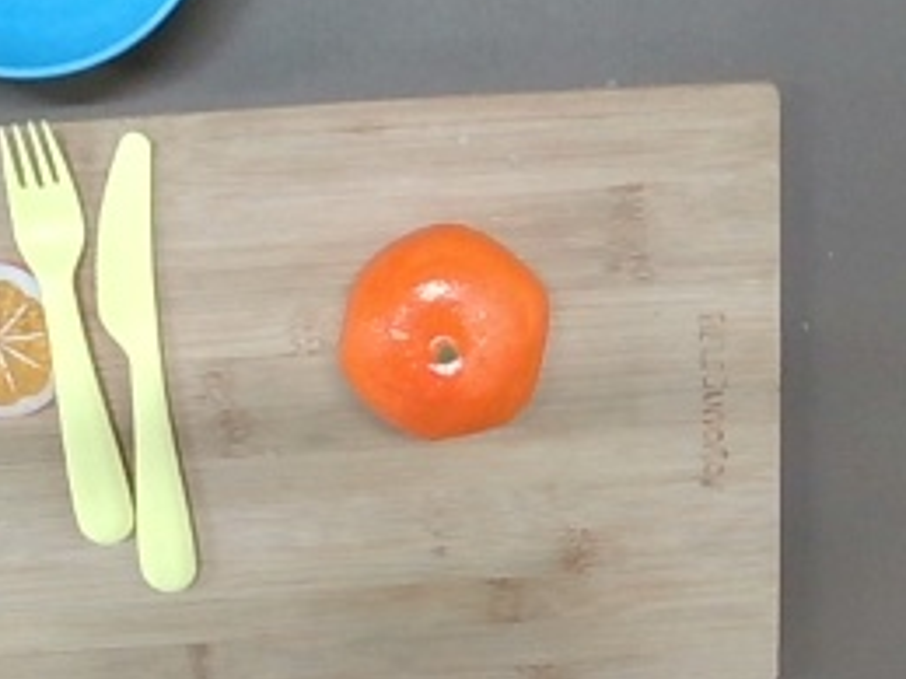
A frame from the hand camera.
[request] Using the wrist camera's axes, express the position of the small round bright orange fruit at 442,348 relative to the yellow utensil at 47,201 as left/right, up/down and forward/back distances. Use inches.
[reply] 5.6 in to the right / 2.2 in down / 1.3 in back
[request] Is the small round bright orange fruit at 442,348 too wide to fit between gripper fingers that open to 3.7 in? (yes/no)
[reply] no
